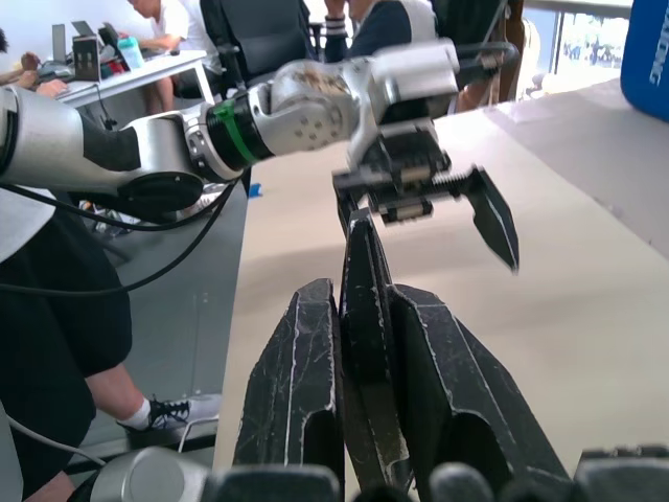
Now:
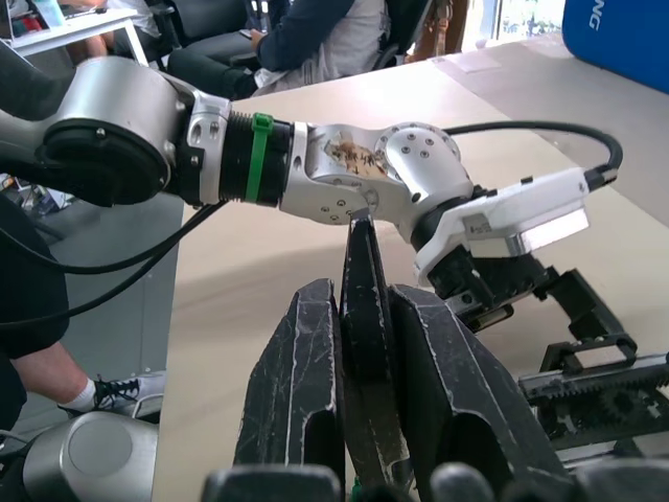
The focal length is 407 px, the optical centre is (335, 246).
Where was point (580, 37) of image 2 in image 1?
[640, 88]
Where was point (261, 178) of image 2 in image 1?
moved
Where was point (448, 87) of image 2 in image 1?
[498, 139]
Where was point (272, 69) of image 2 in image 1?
hidden
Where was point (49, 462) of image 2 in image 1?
[112, 493]
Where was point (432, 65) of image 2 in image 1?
[482, 115]
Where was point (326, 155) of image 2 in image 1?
hidden
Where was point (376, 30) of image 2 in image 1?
hidden
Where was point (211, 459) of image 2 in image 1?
out of view
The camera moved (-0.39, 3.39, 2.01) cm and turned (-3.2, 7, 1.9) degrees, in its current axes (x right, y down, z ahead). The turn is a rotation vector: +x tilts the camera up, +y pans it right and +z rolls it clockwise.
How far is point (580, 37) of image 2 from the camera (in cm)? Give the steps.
Same point in image 1: (640, 88)
Lens distortion: too large to triangulate
Estimated depth ≈ 56.8 cm
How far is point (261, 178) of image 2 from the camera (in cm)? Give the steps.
Same point in image 1: it moved, so can't triangulate
Estimated depth ≈ 24.1 cm
